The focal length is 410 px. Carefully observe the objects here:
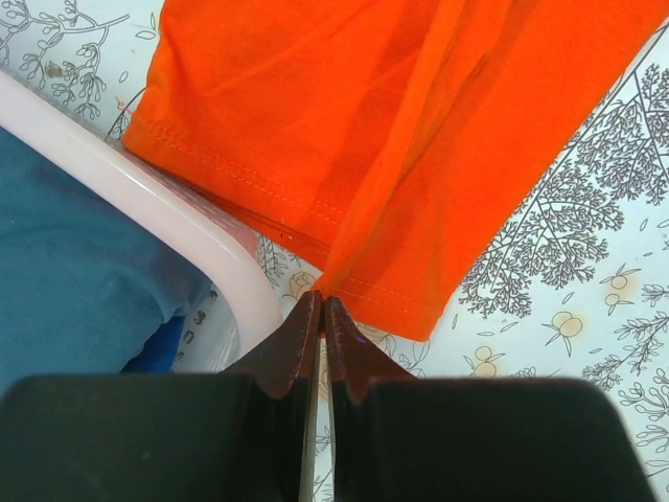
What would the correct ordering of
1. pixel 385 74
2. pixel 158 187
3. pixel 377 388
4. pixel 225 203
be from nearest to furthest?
pixel 377 388
pixel 158 187
pixel 385 74
pixel 225 203

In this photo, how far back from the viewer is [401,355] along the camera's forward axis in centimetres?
22.4

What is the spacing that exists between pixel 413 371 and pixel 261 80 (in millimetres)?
170

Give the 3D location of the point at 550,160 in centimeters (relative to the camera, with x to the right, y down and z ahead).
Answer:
(10.0, -4.2, 18.1)

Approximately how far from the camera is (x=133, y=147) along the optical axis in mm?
194

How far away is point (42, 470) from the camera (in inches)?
1.15

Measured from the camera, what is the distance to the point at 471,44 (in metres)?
0.168

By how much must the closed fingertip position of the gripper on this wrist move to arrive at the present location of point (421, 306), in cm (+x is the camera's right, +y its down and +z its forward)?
(5.0, 0.8, 5.8)

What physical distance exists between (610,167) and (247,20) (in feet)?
0.575

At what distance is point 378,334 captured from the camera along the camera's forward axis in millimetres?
224

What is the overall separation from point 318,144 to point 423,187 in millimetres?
54

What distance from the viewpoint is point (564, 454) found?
30 millimetres

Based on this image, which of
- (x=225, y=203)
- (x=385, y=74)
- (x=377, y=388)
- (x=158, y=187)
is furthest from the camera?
(x=225, y=203)

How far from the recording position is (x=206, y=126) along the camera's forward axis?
0.651ft

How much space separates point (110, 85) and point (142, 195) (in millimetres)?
111

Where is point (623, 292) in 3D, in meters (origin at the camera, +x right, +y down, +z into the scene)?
(0.141, 0.018, 0.193)

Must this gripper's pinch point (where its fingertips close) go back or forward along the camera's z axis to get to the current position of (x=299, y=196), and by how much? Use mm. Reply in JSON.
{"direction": "forward", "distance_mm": 54}

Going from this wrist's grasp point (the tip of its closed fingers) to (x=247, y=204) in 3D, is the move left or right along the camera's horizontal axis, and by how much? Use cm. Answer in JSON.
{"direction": "left", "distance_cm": 3.8}

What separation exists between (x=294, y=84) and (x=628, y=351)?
208 millimetres

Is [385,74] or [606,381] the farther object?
[606,381]

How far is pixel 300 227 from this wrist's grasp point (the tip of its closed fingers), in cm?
6.6

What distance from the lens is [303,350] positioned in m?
0.092

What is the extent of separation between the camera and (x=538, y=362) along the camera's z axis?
0.211 m

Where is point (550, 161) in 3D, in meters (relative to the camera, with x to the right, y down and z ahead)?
(0.100, -0.042, 0.181)

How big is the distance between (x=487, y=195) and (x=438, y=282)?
0.048 m

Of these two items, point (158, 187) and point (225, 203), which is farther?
point (225, 203)

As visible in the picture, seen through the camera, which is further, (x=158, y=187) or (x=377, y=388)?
(x=158, y=187)
